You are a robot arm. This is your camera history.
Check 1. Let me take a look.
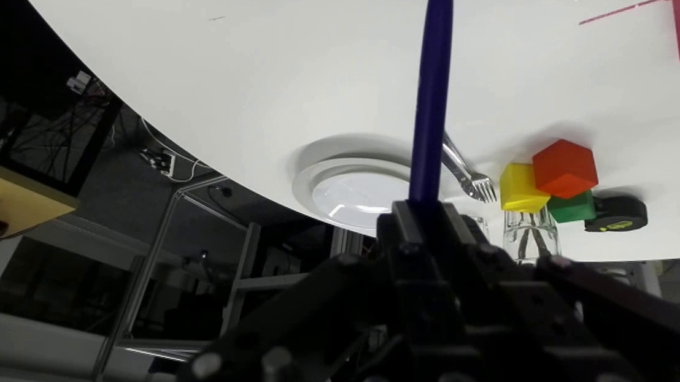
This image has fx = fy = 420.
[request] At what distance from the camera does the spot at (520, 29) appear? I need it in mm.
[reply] 379
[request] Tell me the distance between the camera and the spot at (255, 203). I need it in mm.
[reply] 2819
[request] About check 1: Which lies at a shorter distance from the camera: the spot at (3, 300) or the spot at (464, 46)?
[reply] spot at (464, 46)
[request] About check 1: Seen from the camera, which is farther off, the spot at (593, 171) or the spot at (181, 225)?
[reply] spot at (181, 225)
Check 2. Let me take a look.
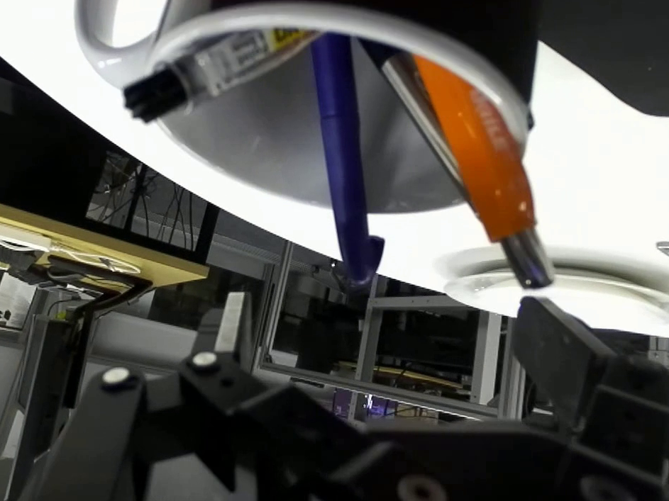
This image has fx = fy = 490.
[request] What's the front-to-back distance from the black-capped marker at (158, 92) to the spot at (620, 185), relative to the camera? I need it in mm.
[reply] 253
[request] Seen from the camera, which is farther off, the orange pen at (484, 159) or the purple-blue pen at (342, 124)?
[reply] purple-blue pen
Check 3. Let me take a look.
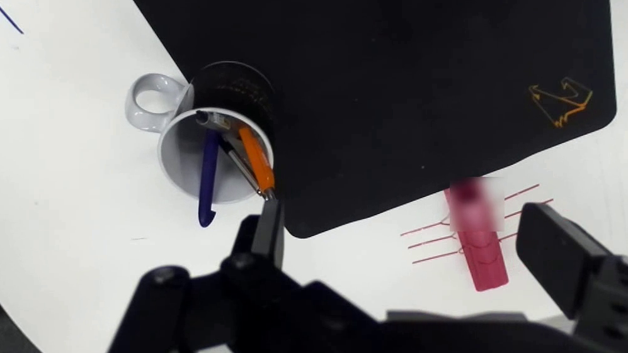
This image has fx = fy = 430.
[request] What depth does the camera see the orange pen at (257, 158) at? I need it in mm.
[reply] 333
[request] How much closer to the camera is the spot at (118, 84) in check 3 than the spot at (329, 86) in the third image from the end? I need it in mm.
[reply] 82
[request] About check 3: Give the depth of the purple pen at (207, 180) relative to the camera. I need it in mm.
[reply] 346
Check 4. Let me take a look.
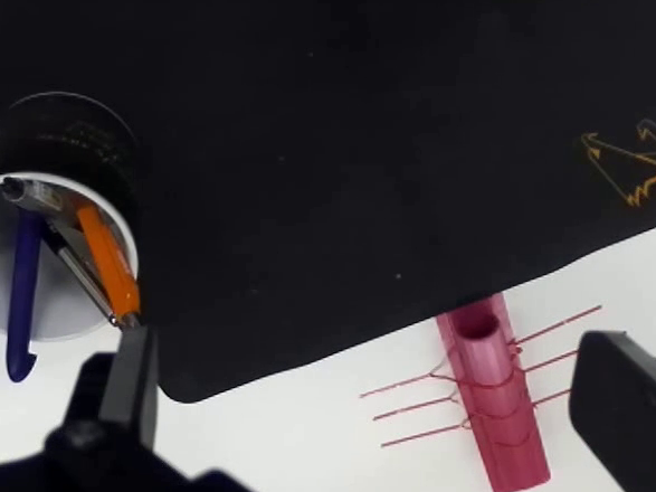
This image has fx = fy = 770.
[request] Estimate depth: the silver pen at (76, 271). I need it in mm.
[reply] 343
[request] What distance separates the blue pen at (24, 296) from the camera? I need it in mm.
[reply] 332
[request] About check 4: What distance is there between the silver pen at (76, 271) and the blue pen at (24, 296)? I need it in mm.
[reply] 27
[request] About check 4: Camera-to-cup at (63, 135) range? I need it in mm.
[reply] 340
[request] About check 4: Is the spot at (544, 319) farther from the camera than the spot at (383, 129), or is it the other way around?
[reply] spot at (544, 319)
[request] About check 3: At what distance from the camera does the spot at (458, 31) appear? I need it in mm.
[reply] 381
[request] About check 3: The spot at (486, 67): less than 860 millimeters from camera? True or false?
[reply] true
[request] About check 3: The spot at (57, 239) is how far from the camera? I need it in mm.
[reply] 511
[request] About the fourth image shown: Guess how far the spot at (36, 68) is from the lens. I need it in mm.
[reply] 375
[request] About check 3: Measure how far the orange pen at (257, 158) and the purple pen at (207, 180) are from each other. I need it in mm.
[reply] 46
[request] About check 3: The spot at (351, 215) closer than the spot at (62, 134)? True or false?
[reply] false
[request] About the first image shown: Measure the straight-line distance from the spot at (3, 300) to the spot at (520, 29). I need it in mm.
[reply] 4675
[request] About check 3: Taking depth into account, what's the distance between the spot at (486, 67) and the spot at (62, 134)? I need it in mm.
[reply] 418
